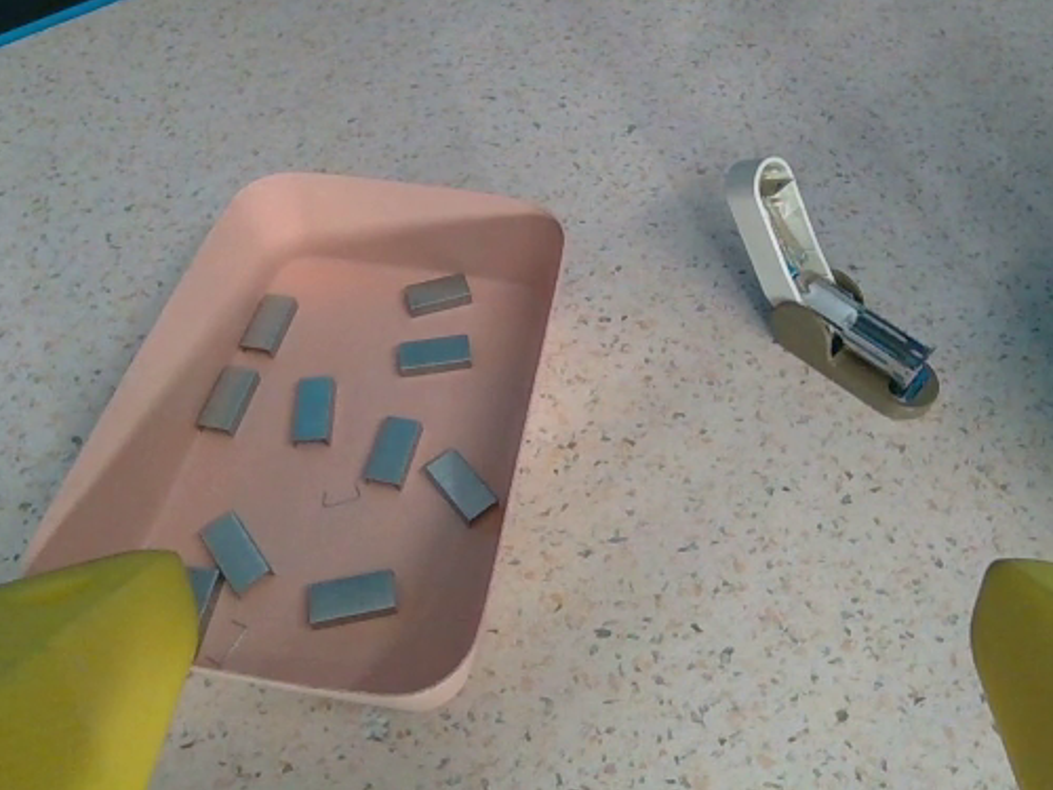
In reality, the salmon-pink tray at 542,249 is 13.1 cm wide.
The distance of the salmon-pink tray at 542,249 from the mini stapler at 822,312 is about 10.9 cm.
